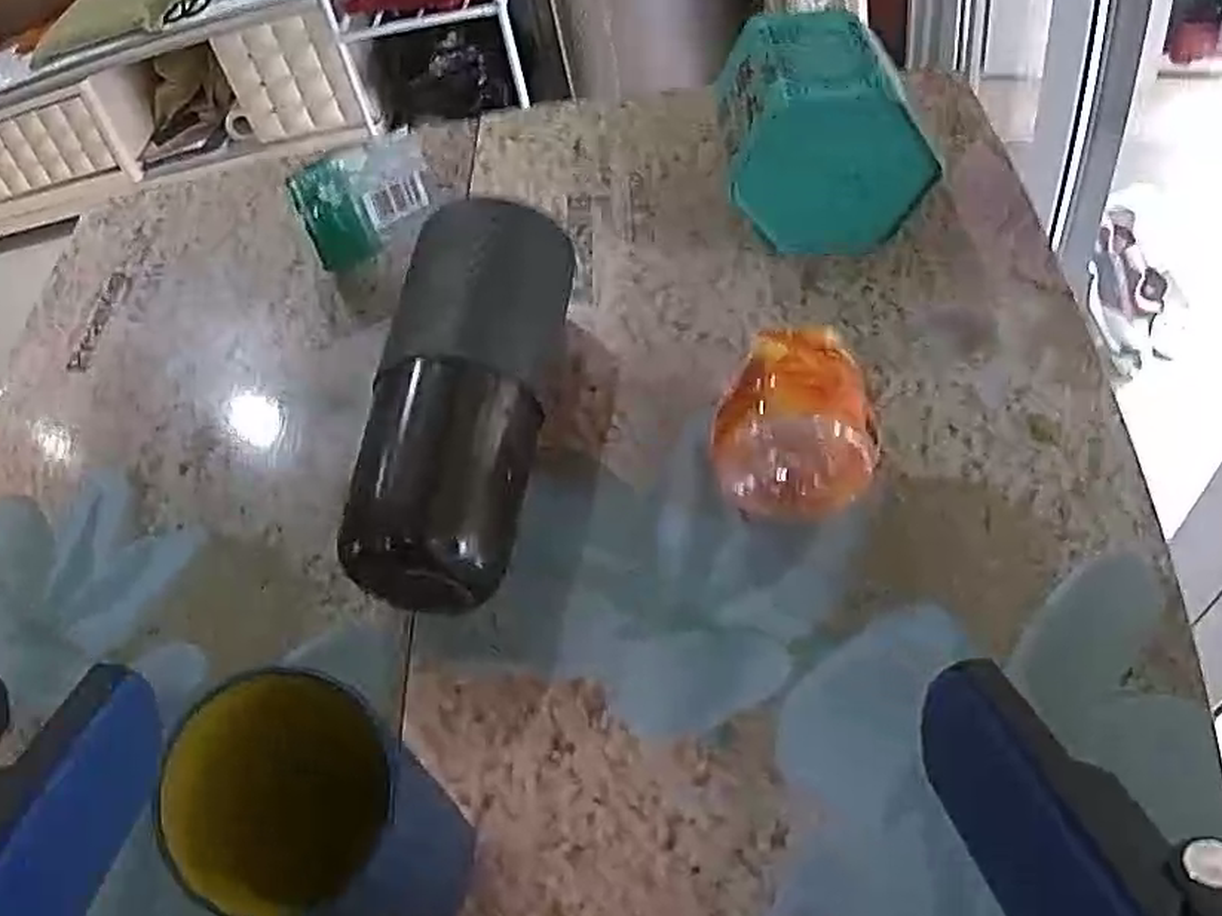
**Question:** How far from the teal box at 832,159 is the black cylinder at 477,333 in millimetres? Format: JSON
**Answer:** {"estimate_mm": 189}

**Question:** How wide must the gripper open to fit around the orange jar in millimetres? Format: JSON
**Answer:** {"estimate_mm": 62}

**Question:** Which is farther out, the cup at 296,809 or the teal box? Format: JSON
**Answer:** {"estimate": "teal box"}

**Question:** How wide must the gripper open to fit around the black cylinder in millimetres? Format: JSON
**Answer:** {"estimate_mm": 69}

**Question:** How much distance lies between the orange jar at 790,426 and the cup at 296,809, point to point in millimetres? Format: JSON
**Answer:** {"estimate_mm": 223}

